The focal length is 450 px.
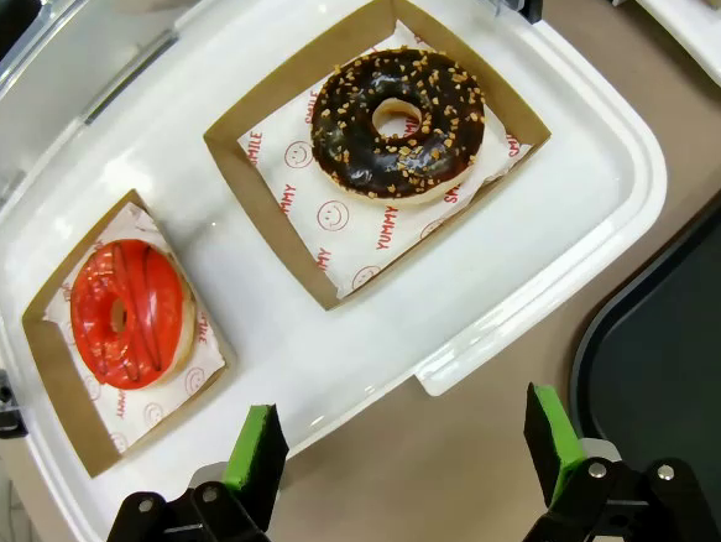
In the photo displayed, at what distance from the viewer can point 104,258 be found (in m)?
0.242

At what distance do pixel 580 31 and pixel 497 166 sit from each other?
0.409ft

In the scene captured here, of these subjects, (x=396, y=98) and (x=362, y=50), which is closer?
(x=396, y=98)

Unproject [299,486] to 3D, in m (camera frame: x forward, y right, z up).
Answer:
(0.241, -0.036, -0.126)

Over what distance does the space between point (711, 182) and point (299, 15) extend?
0.296 meters

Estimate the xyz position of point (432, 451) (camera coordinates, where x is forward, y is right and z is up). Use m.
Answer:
(0.228, 0.039, -0.098)

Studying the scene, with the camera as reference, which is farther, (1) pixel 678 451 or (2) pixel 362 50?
(2) pixel 362 50

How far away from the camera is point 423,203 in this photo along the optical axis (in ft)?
0.785

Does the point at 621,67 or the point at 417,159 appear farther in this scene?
the point at 621,67

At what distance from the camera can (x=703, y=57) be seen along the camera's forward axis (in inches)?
7.76

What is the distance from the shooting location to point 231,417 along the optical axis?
25.1cm

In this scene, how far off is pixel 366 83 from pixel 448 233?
92 mm

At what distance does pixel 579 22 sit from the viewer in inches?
9.57

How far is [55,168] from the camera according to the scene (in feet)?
0.997

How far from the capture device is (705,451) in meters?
0.190

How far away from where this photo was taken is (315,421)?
238 millimetres

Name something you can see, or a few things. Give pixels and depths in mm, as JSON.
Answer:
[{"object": "red donut", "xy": [129, 313], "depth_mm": 232}]

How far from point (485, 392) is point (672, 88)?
227mm
